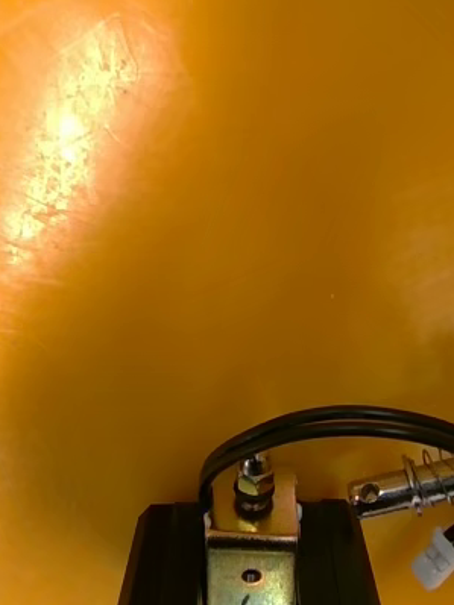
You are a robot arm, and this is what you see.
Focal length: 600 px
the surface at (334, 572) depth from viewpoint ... 3 inches
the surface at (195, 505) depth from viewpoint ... 4 inches
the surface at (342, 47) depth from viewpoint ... 3 inches
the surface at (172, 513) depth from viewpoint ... 4 inches
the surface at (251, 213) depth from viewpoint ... 3 inches
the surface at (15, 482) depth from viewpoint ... 4 inches
